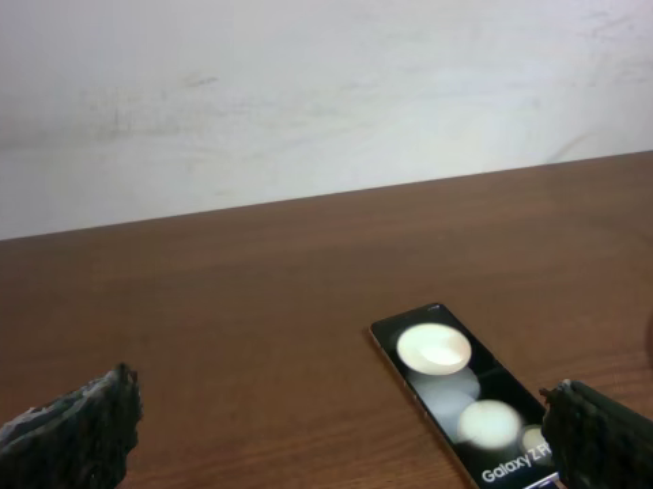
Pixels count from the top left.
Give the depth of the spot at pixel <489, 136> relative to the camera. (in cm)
Close to 62.6 centimeters.
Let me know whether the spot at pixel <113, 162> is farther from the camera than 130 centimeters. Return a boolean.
False
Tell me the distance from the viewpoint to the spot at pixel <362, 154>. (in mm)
Its depth is about 611 millimeters.
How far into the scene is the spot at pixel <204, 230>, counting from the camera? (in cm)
Somewhere near 56.9 centimeters.
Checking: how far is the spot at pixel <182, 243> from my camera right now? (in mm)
Looks like 541 millimeters.
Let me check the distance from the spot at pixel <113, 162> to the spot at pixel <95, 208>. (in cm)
About 7.0 centimeters, straight-line.
